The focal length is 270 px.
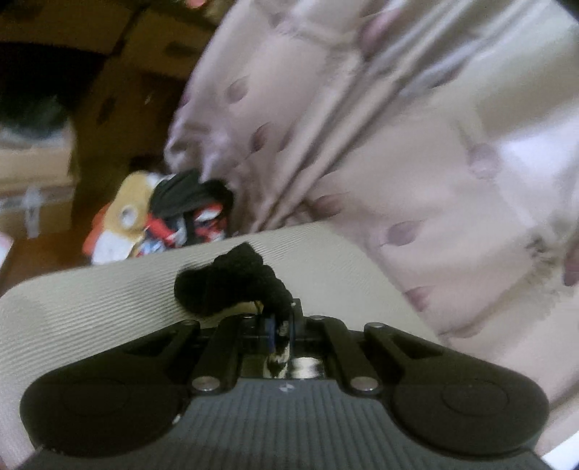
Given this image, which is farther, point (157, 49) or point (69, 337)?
point (157, 49)

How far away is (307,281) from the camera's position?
35.3 cm

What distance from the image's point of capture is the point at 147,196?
60.4 centimetres

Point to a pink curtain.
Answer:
(398, 127)

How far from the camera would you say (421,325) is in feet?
1.61

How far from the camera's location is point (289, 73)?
0.54m

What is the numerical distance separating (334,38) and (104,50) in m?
0.52

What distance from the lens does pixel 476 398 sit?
0.143 ft

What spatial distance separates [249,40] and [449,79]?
480 mm

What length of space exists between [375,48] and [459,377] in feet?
1.76

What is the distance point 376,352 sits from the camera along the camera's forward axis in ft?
0.25

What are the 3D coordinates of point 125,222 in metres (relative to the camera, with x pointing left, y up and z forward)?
(0.381, 0.039, 0.543)

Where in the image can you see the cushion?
(91,318)

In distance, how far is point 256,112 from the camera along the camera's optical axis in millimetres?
606

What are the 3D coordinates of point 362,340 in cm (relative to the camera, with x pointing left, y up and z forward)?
(-2.6, -3.5, 8.4)

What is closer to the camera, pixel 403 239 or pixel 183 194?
pixel 403 239

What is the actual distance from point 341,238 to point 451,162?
275mm

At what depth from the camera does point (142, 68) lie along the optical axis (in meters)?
0.47

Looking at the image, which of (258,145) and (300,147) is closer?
(300,147)
